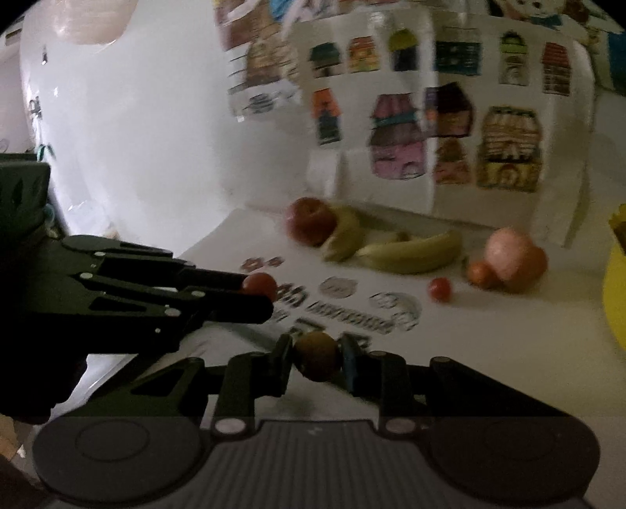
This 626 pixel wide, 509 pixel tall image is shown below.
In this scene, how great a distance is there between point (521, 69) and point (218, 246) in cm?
48.1

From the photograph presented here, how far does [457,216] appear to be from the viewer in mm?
327

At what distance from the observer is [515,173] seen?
10.14 inches

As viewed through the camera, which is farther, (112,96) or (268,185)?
(112,96)

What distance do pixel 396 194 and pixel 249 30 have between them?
34.0cm

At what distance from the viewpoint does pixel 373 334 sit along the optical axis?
0.257 metres

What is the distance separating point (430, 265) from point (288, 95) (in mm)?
306

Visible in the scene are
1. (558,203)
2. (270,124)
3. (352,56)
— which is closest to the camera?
(558,203)

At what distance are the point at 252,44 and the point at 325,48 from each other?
5.15 inches

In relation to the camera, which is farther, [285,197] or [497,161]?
[285,197]

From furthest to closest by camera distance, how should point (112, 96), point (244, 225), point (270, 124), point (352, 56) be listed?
point (112, 96), point (244, 225), point (270, 124), point (352, 56)

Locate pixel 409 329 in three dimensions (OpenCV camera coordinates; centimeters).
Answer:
(8.8, 5.3, 25.4)

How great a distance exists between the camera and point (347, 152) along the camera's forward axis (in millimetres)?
372

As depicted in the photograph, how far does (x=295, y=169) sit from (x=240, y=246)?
0.151 meters

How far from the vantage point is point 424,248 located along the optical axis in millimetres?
305

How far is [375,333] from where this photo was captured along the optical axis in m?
0.258

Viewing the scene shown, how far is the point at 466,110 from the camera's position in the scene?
252mm

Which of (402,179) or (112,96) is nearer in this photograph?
(402,179)

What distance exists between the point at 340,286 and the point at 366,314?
0.052 meters

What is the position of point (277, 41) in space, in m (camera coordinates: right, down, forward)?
(-0.054, -0.332, 0.315)

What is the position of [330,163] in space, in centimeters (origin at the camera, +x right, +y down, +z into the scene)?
(2.1, -15.6, 39.1)

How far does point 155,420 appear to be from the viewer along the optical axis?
5.1cm

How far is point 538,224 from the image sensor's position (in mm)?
273
